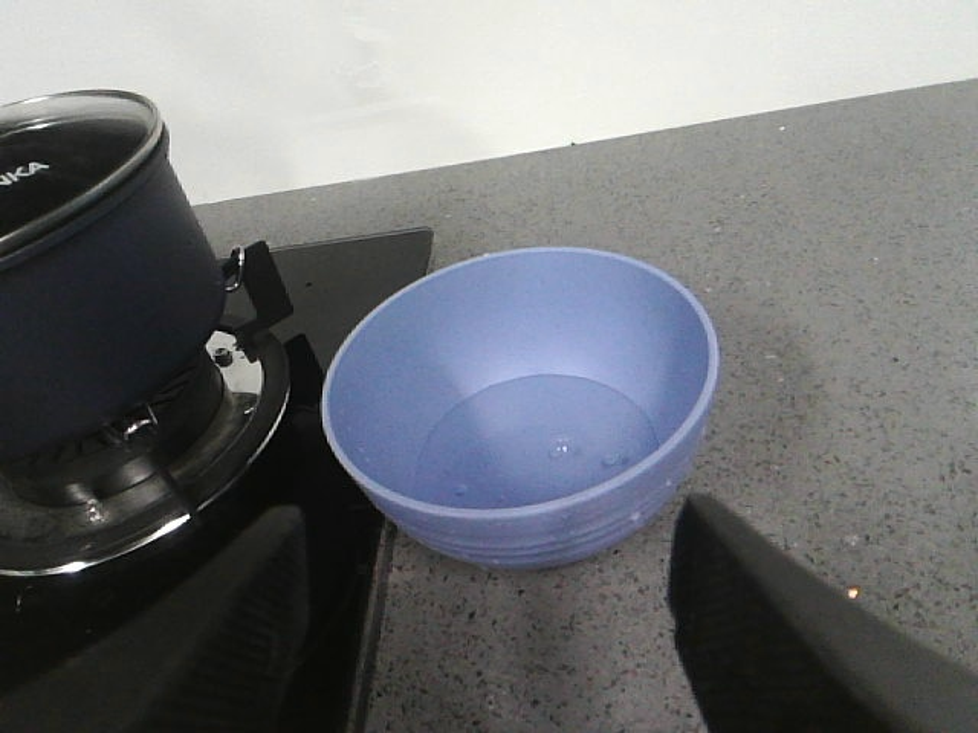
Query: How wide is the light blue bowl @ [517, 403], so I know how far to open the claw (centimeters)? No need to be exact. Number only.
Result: 14
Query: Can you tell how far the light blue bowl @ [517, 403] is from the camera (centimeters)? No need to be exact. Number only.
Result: 35
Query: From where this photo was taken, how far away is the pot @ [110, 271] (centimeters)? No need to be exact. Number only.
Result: 28
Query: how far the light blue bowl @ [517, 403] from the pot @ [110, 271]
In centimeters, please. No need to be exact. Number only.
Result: 18
